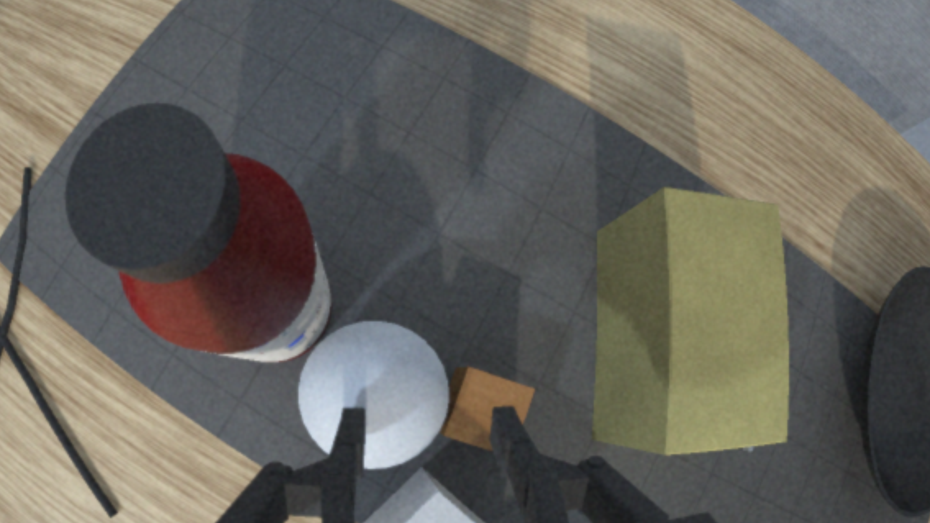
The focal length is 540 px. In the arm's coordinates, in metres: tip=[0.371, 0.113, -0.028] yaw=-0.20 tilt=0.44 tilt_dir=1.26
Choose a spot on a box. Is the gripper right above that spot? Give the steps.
Box: at (691, 325)
Going straight down, the gripper lands at: (424, 422)
Error right in the image ≈ 0.096 m
Error up in the image ≈ 0.030 m
Image right, in the arm's axes = (cos(yaw), sin(yaw)) = (cos(-0.20), sin(-0.20)) = (0.980, -0.199)
Image up, in the arm's axes = (-sin(yaw), cos(yaw)) = (0.199, 0.980)
Move = error right × image right + error up × image up = 0.096 × (0.980, -0.199) + 0.030 × (0.199, 0.980) = (0.100, 0.010) m
Target = tip + move = (0.371, 0.113) + (0.100, 0.010) = (0.471, 0.123) m
Length of the move = √(0.100² + 0.010²) = 0.100 m
Lined up (within 0.02 m)? 0.100 ≥ 0.02, so no
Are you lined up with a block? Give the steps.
Block: at (478, 404)
Going straight down, the gripper lands at: (424, 422)
Error right in the image ≈ 0.023 m
Error up in the image ≈ 0.006 m
Image right, in the arm's axes = (cos(yaw), sin(yaw)) = (cos(-0.20), sin(-0.20)) = (0.980, -0.199)
Image up, in the arm's axes = (-sin(yaw), cos(yaw)) = (0.199, 0.980)
Move = error right × image right + error up × image up = 0.023 × (0.980, -0.199) + 0.006 × (0.199, 0.980) = (0.024, 0.001) m
Target = tip + move = (0.371, 0.113) + (0.024, 0.001) = (0.395, 0.114) m
Length of the move = √(0.024² + 0.001²) = 0.024 m
Lined up (within 0.02 m)? 0.024 ≥ 0.02, so no
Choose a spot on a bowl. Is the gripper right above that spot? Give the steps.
Bowl: at (919, 392)
Going straight down, the gripper lands at: (424, 422)
Error right in the image ≈ 0.354 m
Error up in the image ≈ -0.029 m (measured in the arm's xy plane; from this camera angle, the point appears above the landing spot)
Image right, in the arm's axes = (cos(yaw), sin(yaw)) = (cos(-0.20), sin(-0.20)) = (0.980, -0.199)
Image up, in the arm's axes = (-sin(yaw), cos(yaw)) = (0.199, 0.980)
Move = error right × image right + error up × image up = 0.354 × (0.980, -0.199) + (-0.029) × (0.199, 0.980) = (0.341, -0.099) m
Target = tip + move = (0.371, 0.113) + (0.341, -0.099) = (0.712, 0.014) m
Length of the move = √(0.341² + (-0.099)²) = 0.355 m
Lined up (within 0.02 m)? 0.355 ≥ 0.02, so no
